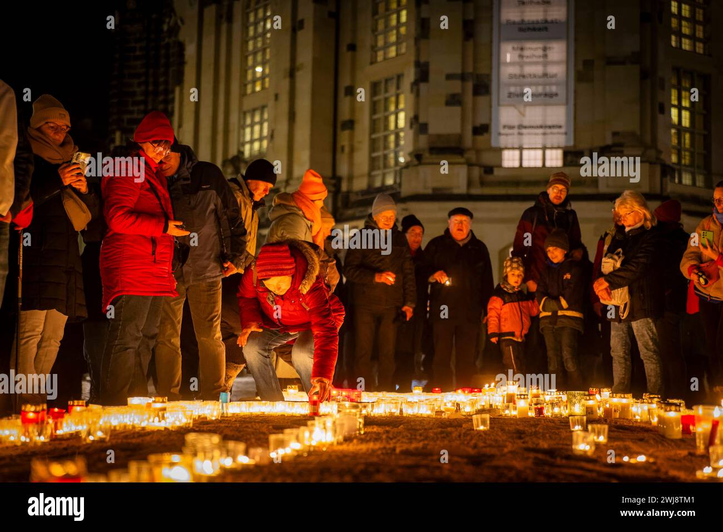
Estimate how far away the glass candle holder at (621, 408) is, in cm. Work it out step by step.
Endpoints: (621, 394), (621, 419)
True span ≈ 18.4 cm
Apparent span = 419 − 394 = 25 px
Focal length ≈ 1020 px
Depth = focal length × true span ÷ apparent span = 1020 × 18.4 ÷ 25 = 750.7 cm
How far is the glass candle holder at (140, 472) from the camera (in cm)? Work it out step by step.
Endpoints: (127, 471), (152, 471)
True span ≈ 10.3 cm
Apparent span = 152 − 127 = 25 px
Depth = focal length × true span ÷ apparent span = 1020 × 10.3 ÷ 25 = 420.2 cm
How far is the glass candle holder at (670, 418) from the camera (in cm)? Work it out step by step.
Endpoints: (669, 402), (668, 438)
True span ≈ 21.9 cm
Apparent span = √((669 − 668)² + (438 − 402)²) = 36 px
Depth = focal length × true span ÷ apparent span = 1020 × 21.9 ÷ 36 = 620.5 cm
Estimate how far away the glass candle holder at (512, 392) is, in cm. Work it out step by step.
Endpoints: (514, 380), (509, 403)
True span ≈ 19.2 cm
Apparent span = √((514 − 509)² + (403 − 380)²) = 24 px
Depth = focal length × true span ÷ apparent span = 1020 × 19.2 ÷ 24 = 816.0 cm
